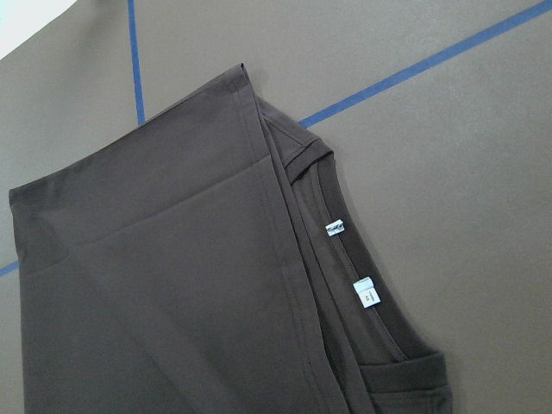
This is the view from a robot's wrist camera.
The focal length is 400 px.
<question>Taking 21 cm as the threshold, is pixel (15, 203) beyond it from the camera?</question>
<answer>yes</answer>
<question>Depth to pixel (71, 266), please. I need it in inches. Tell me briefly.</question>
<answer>Looking through the camera, pixel (71, 266) is about 16.6 in away.</answer>
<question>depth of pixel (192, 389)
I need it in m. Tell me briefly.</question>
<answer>The distance from the camera to pixel (192, 389) is 0.314 m.</answer>
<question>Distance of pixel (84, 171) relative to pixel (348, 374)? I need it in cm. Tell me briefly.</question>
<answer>distance from pixel (348, 374) to pixel (84, 171) is roughly 37.1 cm</answer>
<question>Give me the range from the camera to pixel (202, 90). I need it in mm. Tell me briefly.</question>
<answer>The z-distance from the camera to pixel (202, 90) is 426 mm.</answer>
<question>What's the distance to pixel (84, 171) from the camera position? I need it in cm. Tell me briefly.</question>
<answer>Seen from the camera, pixel (84, 171) lies at a depth of 46.7 cm.</answer>
